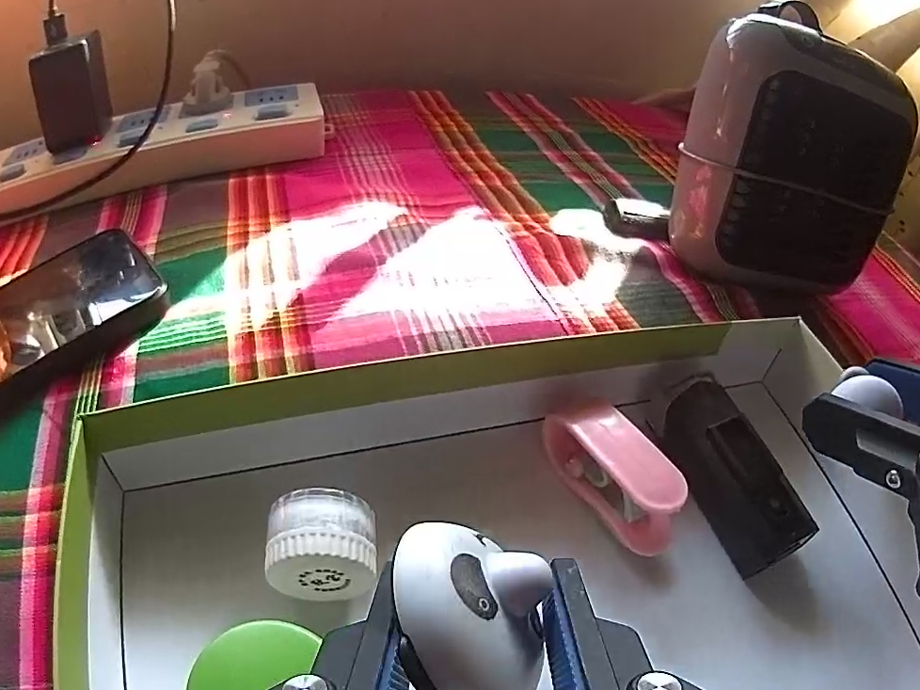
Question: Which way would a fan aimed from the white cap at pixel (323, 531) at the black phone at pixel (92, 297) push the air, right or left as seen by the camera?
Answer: left

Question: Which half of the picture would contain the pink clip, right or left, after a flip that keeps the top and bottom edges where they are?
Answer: left

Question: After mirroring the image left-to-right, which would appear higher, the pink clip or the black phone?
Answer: the black phone

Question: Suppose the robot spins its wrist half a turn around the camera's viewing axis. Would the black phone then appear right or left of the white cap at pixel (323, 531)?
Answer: right

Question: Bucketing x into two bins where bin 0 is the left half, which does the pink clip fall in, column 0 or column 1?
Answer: column 1

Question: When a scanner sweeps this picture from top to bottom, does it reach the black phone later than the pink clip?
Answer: no

